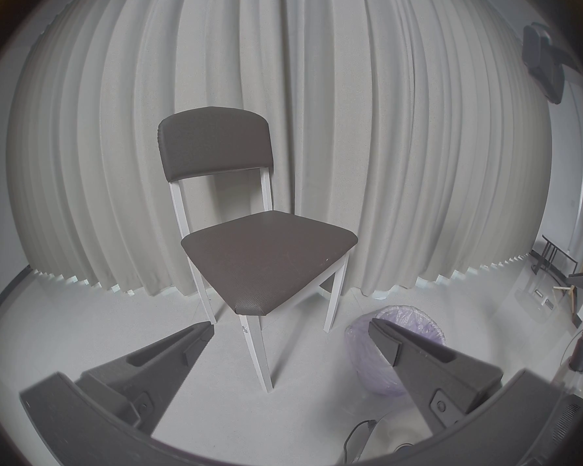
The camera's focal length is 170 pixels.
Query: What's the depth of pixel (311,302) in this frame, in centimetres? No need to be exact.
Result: 79 cm
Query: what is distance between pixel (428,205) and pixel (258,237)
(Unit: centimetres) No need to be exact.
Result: 75 cm
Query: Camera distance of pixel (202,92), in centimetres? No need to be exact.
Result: 46 cm
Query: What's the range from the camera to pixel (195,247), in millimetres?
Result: 376 mm
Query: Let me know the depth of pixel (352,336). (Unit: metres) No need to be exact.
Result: 0.47 m
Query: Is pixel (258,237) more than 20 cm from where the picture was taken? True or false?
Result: True
